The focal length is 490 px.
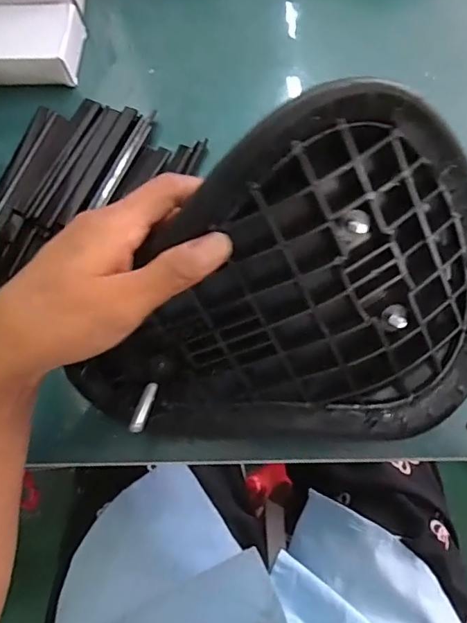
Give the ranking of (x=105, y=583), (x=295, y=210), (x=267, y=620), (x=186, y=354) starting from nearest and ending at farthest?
(x=295, y=210)
(x=186, y=354)
(x=267, y=620)
(x=105, y=583)

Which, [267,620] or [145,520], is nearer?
[267,620]

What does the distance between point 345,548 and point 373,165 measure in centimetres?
32.9

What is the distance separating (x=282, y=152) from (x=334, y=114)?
1.08 inches

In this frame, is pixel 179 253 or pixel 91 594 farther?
pixel 91 594

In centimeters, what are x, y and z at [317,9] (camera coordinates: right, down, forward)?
(9.0, -32.5, 50.7)

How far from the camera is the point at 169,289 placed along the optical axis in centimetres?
22.9

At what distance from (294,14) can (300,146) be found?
1.288 feet

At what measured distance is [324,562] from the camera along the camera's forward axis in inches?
16.91

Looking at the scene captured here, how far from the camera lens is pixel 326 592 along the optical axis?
0.41m

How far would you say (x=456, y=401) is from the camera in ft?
0.92

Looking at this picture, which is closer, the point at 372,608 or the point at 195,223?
the point at 195,223

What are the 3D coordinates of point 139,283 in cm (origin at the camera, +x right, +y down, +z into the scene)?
(-4.2, -1.3, 22.3)

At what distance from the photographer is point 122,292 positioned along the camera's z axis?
0.724ft

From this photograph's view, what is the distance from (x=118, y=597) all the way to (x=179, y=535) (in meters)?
0.07

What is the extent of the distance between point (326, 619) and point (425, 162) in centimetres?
34.8

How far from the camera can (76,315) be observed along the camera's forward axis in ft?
0.69

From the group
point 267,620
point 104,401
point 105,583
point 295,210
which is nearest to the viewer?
point 295,210

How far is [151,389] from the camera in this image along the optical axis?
0.869 feet

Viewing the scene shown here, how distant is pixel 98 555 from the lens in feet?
1.44

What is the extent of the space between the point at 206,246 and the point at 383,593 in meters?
0.34

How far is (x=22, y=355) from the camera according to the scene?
0.680 feet

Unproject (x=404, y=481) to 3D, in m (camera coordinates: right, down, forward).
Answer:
(0.155, 0.153, 0.454)
